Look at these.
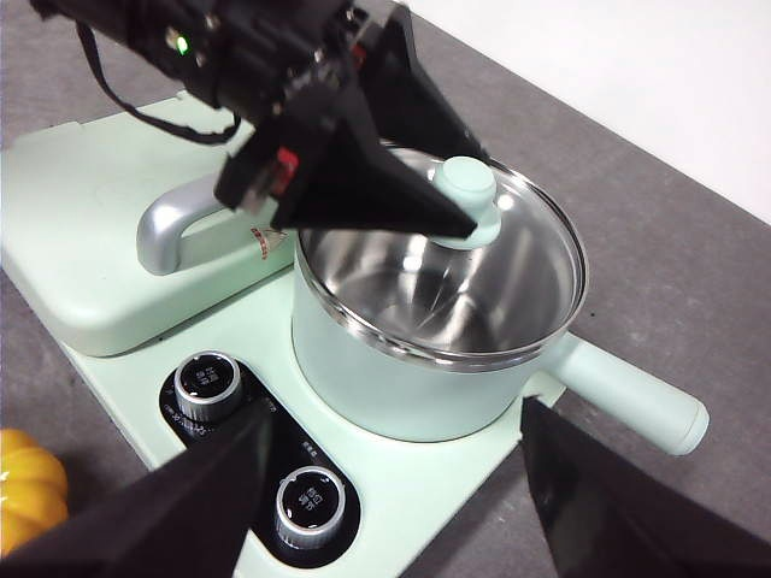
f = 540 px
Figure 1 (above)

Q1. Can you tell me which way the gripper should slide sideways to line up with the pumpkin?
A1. Left

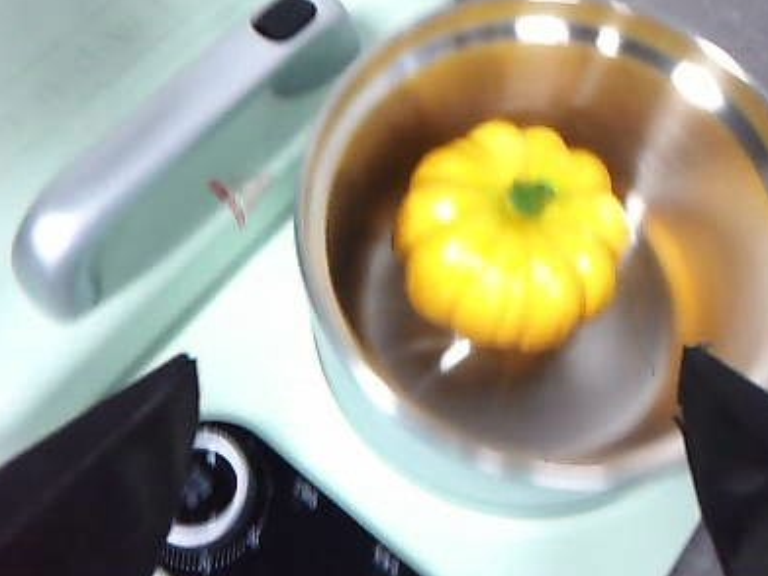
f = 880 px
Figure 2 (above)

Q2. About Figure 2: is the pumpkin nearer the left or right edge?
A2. Right

